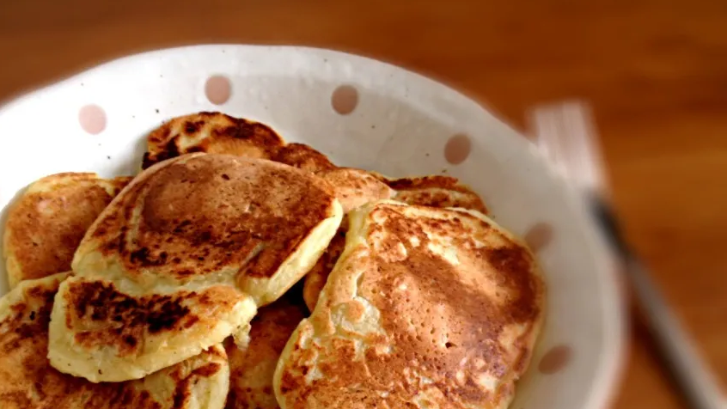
Input: How far does the pancake at pixel (x=186, y=262) lie from the point of view of this shot?
Output: 30.4cm
Input: How far does the spot at pixel (x=694, y=378) lie from the point of view of this shot?
Output: 27.4cm
Input: How far does the spot at pixel (x=543, y=252) lie from the point of view of this shot?
Output: 32.9cm
Input: How far does the stack of pancakes lie from the point of view of this shot?
Output: 31.3cm
Input: How far does the spot at pixel (x=617, y=344) lie from the point of view of this shot?
Output: 29.1cm
Input: How far does the spot at pixel (x=15, y=241) lie from the point of view of this shot?
Output: 32.1cm
Input: Distance, the pancake at pixel (x=186, y=262) to the stack of pancakes at pixel (x=247, y=349)?
Output: 3.5cm
